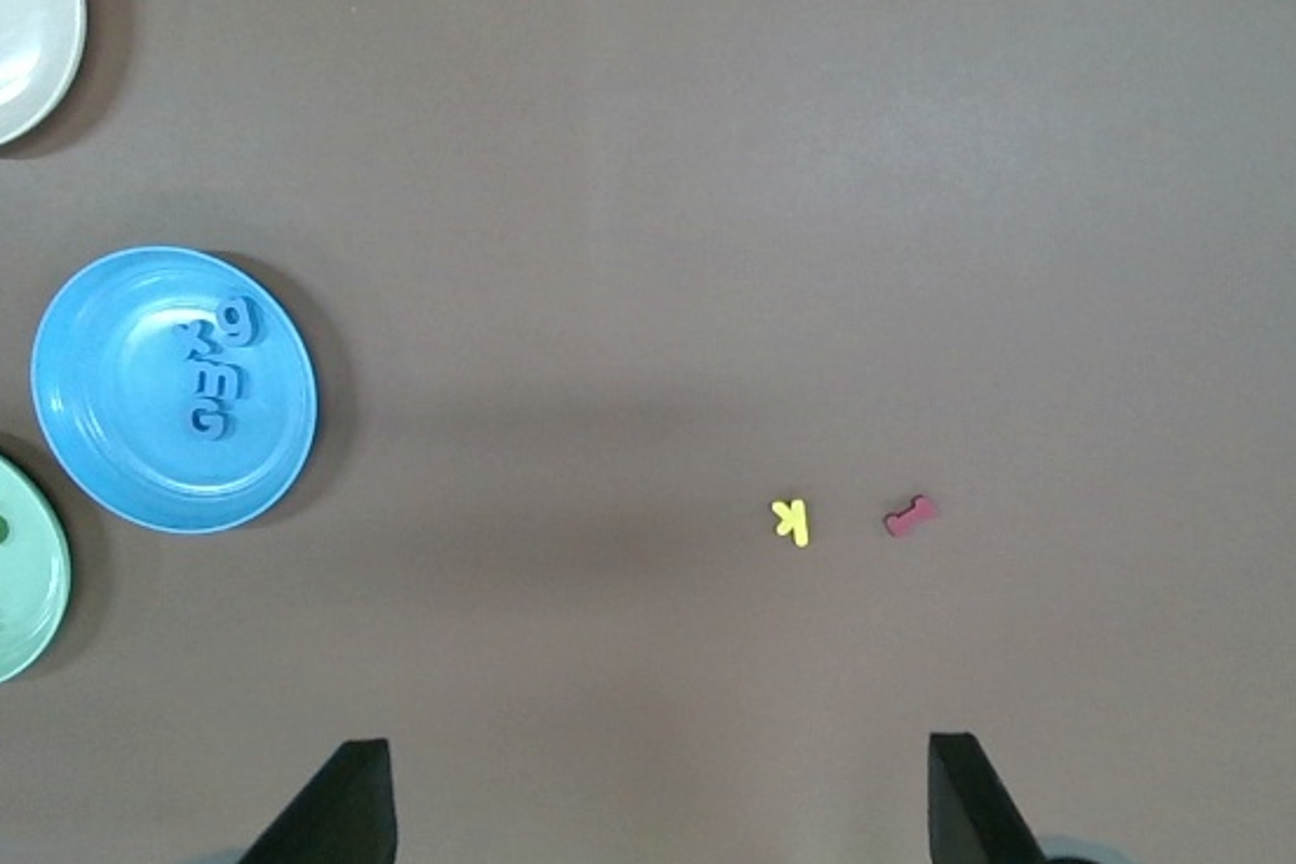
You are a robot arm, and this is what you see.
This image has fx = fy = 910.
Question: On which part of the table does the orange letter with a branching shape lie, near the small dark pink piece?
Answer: The letter there is yellow, not orange.

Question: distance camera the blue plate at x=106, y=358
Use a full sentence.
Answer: The blue plate at x=106, y=358 appears at a camera distance of 624 millimeters.

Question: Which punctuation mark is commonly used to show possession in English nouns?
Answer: The apostrophe.

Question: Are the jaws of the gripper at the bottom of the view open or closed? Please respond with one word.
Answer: Open

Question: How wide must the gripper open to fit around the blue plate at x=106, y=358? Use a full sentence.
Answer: The span of the blue plate at x=106, y=358 from edge to edge is 195 millimeters.

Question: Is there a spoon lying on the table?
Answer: No, there is no spoon visible.

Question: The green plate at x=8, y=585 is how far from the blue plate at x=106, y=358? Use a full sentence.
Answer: The segment joining the blue plate at x=106, y=358 and the green plate at x=8, y=585 has a length of 195 millimeters.

